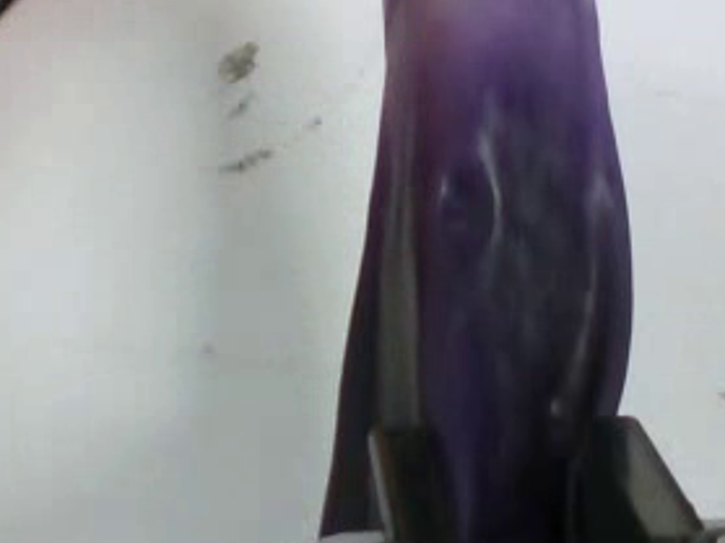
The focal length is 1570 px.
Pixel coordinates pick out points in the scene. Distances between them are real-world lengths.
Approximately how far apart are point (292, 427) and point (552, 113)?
0.377 feet

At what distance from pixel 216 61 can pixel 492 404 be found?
13.4cm

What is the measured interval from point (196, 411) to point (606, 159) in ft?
0.384

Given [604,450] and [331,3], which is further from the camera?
[331,3]

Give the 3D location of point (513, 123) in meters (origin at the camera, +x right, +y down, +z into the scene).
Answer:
(0.018, -0.018, 0.189)

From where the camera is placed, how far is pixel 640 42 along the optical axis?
1.038ft

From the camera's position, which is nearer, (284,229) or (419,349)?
(419,349)

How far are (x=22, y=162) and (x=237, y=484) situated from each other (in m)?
0.072

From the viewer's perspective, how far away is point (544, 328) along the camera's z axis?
0.620 ft

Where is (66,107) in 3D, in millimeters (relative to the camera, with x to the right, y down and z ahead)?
(-56, -31, 295)

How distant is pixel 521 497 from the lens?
0.188 meters

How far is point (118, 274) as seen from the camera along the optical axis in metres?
0.290

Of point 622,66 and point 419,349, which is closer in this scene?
point 419,349

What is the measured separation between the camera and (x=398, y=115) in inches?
7.77

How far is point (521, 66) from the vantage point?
0.623ft

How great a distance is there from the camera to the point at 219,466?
28.5cm

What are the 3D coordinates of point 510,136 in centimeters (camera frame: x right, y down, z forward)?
(1.8, -1.6, 18.9)

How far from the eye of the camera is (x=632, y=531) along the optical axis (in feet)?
0.542

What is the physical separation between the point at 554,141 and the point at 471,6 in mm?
19

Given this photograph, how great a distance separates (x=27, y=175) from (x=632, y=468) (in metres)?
0.153

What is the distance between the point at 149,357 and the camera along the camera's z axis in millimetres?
287
